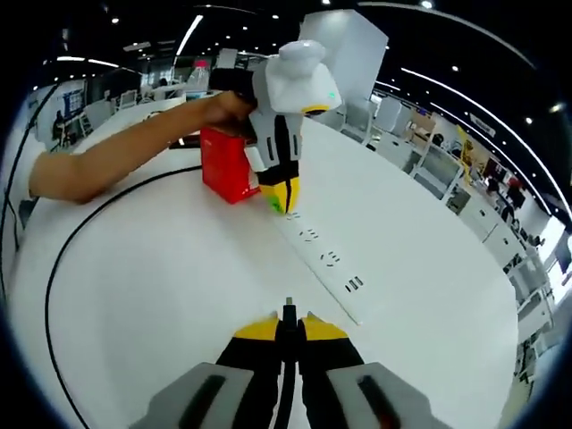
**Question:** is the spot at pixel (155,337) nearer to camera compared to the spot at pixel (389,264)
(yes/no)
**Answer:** yes

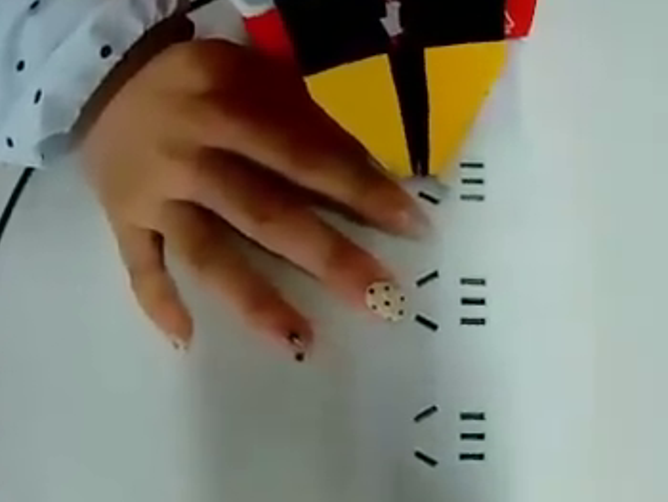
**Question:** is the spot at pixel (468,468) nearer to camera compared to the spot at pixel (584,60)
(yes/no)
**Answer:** yes

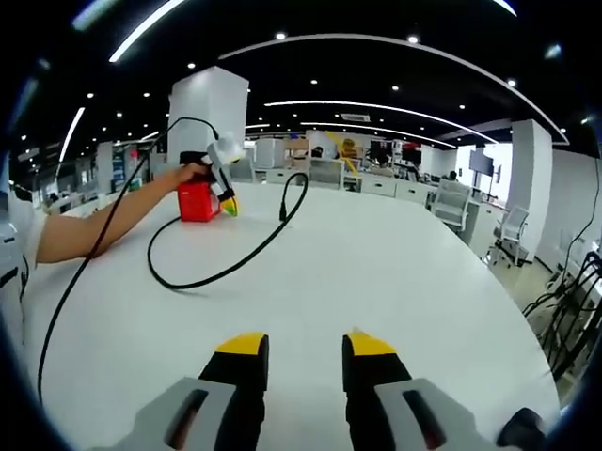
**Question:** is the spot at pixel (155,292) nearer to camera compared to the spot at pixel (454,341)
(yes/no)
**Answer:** no

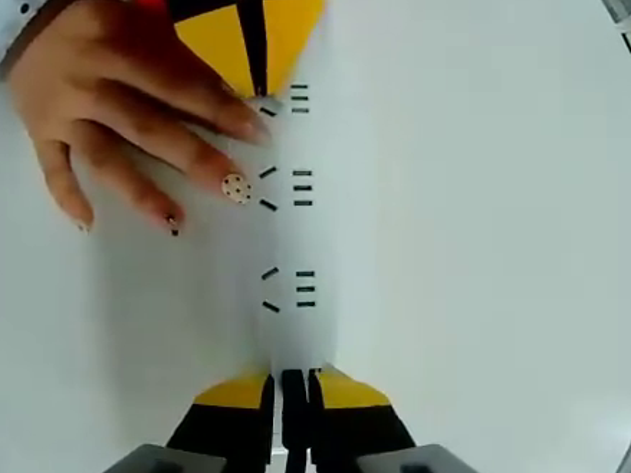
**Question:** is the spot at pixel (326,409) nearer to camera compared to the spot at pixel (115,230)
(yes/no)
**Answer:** yes

